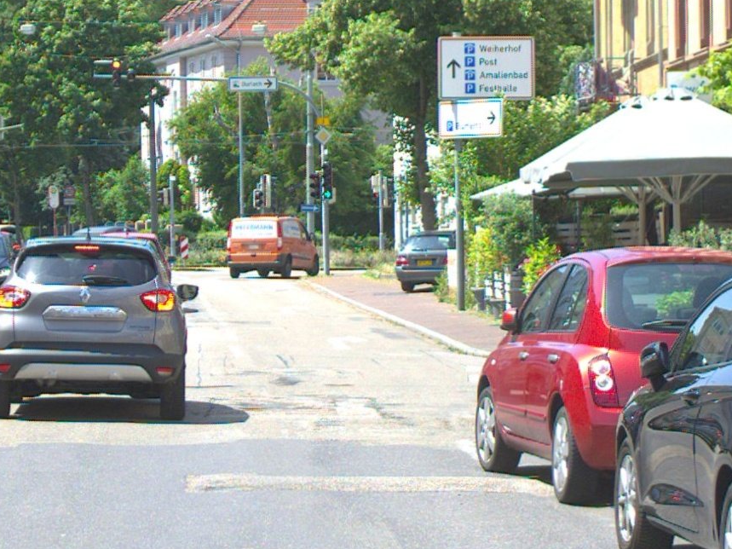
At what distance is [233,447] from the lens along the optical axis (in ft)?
71.4

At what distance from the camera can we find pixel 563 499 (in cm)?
1764

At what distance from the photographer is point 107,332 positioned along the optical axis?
79.3 feet

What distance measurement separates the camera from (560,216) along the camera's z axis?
47.6 meters

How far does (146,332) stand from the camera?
24181 mm

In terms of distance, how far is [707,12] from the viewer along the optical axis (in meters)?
54.9

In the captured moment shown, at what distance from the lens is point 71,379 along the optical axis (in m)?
24.3

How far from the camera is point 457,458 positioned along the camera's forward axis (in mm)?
20591
